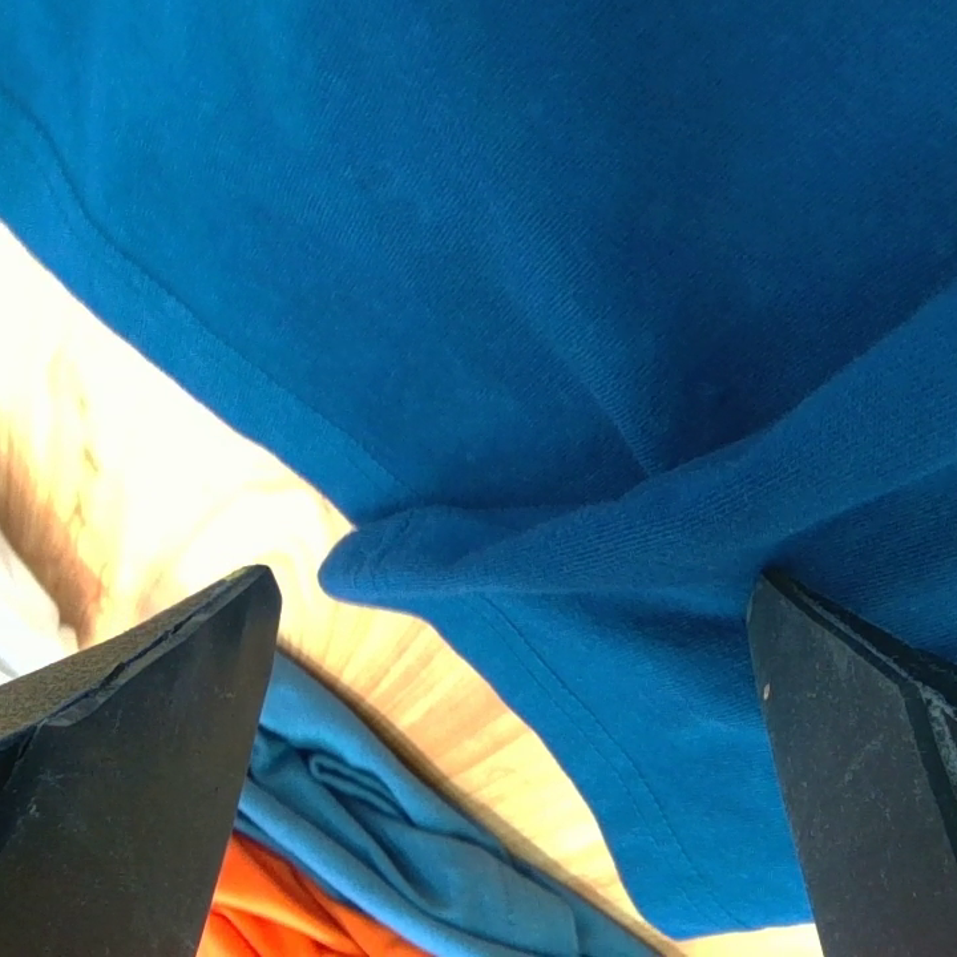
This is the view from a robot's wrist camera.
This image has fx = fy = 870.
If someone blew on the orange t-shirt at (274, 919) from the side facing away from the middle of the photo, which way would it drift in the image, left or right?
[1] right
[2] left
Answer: 1
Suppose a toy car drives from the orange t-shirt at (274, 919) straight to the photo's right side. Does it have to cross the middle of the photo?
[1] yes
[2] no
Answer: 1
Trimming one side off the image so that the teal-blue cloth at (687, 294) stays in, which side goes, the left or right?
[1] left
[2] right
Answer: 1
